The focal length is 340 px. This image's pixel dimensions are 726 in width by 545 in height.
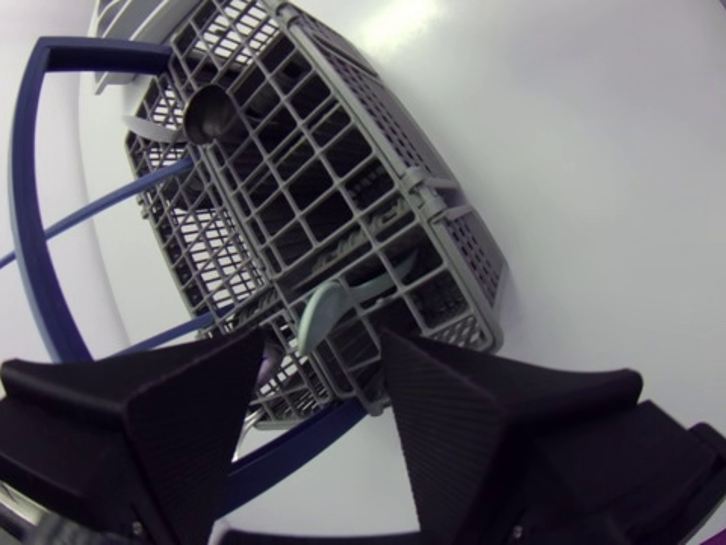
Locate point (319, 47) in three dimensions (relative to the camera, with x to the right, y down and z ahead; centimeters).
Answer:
(-1.6, -9.3, 12.0)

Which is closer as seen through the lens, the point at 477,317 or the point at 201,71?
the point at 477,317

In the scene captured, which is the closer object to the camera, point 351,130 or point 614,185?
point 351,130

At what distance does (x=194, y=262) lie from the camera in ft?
0.579

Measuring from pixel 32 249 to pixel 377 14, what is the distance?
10.28 inches

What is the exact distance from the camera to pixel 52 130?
17.47 inches

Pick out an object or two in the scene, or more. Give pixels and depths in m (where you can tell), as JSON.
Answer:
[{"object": "pale utensil handle", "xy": [324, 306], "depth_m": 0.116}, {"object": "spoon", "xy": [209, 106], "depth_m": 0.135}, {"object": "blue carry handle", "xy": [38, 226], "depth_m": 0.064}, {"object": "cutlery basket", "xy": [365, 167]}]

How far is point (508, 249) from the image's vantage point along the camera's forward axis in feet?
0.693

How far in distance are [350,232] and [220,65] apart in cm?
11.2

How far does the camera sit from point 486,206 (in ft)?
0.695

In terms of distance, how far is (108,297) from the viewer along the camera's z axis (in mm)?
498

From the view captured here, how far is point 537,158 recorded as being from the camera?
0.189m

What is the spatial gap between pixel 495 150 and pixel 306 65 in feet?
0.439

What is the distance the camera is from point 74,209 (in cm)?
47.5

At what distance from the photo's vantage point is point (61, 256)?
43.4cm

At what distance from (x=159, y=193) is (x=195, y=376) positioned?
0.523 ft

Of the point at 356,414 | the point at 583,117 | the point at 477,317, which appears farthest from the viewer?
the point at 583,117

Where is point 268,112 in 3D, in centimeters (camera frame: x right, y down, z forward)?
(-4.3, -7.3, 14.1)
